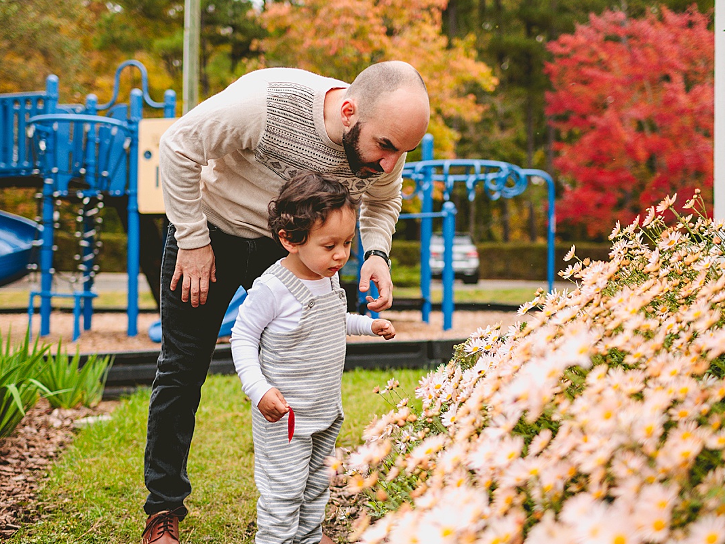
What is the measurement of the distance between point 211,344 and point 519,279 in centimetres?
2071

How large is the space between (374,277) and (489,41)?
22.5 meters

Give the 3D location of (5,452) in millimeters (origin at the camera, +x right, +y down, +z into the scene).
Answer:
(-1665, 840, 3303)

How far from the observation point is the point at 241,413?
13.9 ft

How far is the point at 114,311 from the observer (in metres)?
9.84

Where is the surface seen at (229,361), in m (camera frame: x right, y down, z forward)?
(-1.00, 0.68, 5.43)

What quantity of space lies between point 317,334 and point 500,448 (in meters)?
1.03

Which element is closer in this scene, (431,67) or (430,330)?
(430,330)

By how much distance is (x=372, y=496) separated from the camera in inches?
58.9

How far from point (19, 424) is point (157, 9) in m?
17.4

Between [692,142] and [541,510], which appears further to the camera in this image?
[692,142]

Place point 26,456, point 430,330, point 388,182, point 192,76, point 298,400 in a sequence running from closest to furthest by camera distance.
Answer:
point 298,400 < point 388,182 < point 26,456 < point 430,330 < point 192,76

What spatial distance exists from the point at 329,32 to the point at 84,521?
12.4 metres

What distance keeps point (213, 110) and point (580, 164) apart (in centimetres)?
1607

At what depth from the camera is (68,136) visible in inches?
255

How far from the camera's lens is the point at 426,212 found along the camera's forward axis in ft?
25.5

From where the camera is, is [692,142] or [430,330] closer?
[430,330]

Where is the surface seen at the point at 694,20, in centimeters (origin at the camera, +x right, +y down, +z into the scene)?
(705, -535, 1608)

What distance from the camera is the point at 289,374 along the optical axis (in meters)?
2.10

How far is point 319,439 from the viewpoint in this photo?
2.19 meters

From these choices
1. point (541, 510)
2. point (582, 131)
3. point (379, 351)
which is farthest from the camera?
point (582, 131)

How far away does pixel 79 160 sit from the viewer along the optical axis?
21.6 feet

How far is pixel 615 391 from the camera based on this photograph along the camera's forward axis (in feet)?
3.93
